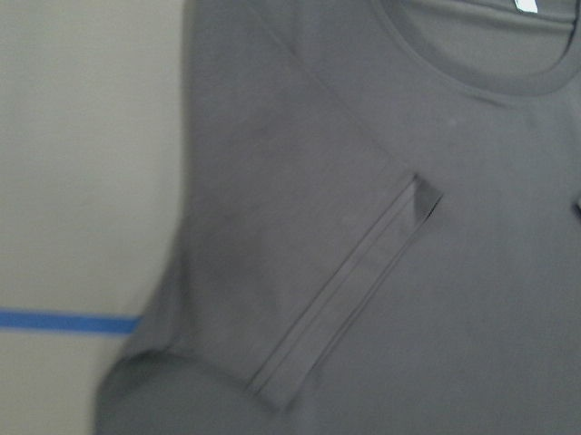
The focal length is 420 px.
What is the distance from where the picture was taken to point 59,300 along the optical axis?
21.7cm

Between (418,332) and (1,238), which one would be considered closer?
(1,238)

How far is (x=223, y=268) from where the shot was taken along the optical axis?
23.6cm

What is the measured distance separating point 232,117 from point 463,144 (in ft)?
0.52

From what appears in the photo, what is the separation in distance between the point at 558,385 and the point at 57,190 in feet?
1.06

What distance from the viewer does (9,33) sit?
240mm

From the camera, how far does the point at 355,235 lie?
10.14 inches

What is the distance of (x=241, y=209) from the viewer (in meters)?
0.25

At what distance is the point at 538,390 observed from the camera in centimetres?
26.4

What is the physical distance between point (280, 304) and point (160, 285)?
0.07 m

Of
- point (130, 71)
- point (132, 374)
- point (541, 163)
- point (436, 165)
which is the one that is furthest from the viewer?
point (541, 163)

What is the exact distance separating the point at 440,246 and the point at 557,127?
0.14 m

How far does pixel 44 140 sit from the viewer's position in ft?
0.76

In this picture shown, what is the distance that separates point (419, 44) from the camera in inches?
11.90

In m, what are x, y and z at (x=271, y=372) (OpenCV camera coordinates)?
(-0.010, 0.083, 0.229)

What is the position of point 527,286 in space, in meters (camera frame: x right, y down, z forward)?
(0.157, 0.044, 0.279)

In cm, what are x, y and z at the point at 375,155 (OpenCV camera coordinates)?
(5.5, -4.2, 27.3)

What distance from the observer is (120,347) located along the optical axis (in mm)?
219

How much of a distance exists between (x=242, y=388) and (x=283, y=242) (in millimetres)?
83

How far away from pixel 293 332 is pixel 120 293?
96 millimetres

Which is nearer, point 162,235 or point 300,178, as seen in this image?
point 162,235

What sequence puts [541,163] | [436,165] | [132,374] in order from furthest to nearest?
[541,163]
[436,165]
[132,374]

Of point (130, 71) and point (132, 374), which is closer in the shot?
point (132, 374)
